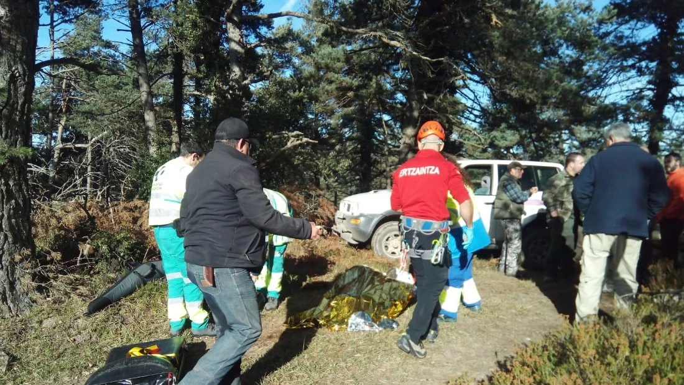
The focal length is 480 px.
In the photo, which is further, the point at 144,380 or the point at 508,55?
the point at 508,55

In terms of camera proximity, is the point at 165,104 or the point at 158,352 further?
the point at 165,104

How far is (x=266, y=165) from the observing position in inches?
393

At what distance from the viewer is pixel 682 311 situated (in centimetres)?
322

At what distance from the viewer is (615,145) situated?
4.15m

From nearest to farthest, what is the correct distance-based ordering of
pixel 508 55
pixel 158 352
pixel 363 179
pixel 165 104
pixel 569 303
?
pixel 158 352
pixel 569 303
pixel 508 55
pixel 165 104
pixel 363 179

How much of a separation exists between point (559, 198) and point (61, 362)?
19.8 ft

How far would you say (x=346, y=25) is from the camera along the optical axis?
1251 centimetres

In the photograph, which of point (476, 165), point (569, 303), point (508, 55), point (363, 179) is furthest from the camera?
point (363, 179)

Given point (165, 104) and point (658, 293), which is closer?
point (658, 293)

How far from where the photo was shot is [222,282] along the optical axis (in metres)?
2.92

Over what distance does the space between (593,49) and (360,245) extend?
40.8 feet

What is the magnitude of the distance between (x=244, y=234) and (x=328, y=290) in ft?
8.86

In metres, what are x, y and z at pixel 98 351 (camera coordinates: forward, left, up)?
(4.18, 2.13, -1.39)

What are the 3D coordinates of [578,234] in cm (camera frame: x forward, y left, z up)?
(646, -320, -56)

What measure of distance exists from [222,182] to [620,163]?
10.8 ft

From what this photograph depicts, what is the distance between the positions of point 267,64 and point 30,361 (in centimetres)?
1686

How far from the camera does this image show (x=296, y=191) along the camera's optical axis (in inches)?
462

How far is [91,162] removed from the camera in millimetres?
9914

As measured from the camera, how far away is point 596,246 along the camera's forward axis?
13.7 feet

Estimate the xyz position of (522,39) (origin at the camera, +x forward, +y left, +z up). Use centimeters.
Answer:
(1290, -488, 413)

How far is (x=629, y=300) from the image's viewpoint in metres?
4.05

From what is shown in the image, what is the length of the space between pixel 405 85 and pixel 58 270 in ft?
41.5
